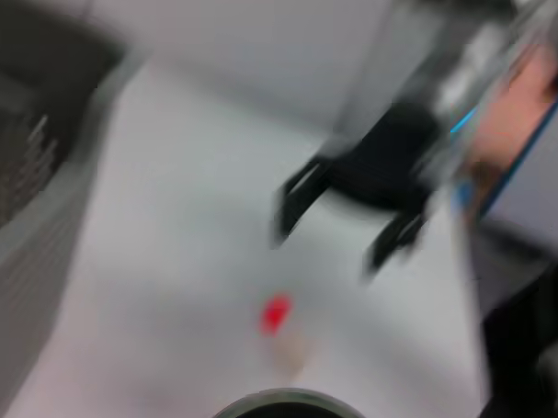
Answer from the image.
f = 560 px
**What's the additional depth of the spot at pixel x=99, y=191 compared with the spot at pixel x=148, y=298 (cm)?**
Approx. 8.0 centimetres

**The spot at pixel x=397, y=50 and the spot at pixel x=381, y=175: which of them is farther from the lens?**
The spot at pixel x=397, y=50

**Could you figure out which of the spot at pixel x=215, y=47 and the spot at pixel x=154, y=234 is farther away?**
The spot at pixel x=215, y=47

